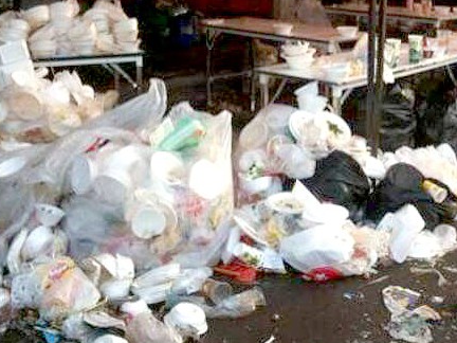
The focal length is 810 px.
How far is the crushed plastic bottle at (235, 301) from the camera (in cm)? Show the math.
Endpoints: (206, 315), (264, 296)
Actual span ≈ 31.7 cm
Span in the image = √((264 - 206)² + (315 - 296)²) = 61 px
Distance = focal length · actual span / span in the image = 810 · 31.7 / 61 = 420.9 cm
